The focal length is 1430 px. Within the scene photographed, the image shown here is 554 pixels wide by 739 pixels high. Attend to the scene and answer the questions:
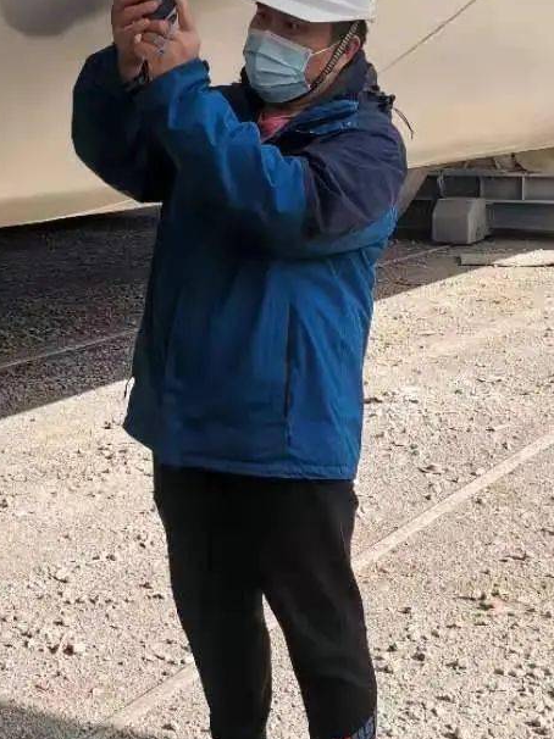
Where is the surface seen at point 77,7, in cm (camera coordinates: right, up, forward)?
(-37, 68, 265)

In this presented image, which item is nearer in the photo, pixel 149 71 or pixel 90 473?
pixel 149 71

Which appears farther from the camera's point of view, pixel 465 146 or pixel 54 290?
pixel 54 290

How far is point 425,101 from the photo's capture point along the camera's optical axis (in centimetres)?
424

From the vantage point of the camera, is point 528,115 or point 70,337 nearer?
point 528,115

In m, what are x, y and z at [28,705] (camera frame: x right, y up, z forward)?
(-0.49, -0.66, 2.78)

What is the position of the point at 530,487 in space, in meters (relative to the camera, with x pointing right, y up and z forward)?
(0.71, -0.33, 4.09)

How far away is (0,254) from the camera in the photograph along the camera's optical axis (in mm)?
7821

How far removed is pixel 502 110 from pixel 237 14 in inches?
74.6

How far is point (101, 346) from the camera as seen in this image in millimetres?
5687

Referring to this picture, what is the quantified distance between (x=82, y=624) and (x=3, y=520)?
2.23ft

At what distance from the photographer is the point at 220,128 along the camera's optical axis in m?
1.85

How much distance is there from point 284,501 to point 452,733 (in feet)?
2.93

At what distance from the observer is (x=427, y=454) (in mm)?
4400

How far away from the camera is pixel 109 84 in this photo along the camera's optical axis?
2117 mm

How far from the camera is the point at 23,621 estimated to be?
3.14m

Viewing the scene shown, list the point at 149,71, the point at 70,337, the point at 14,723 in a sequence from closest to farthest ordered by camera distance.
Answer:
the point at 149,71 → the point at 14,723 → the point at 70,337

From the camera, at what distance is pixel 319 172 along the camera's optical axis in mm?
1914

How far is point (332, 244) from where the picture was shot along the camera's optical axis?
1.94 meters

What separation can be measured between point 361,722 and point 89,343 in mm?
3679

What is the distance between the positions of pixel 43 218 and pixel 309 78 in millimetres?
2288

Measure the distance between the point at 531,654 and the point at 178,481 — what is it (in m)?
1.21

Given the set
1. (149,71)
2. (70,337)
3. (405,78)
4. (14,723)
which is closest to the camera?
(149,71)
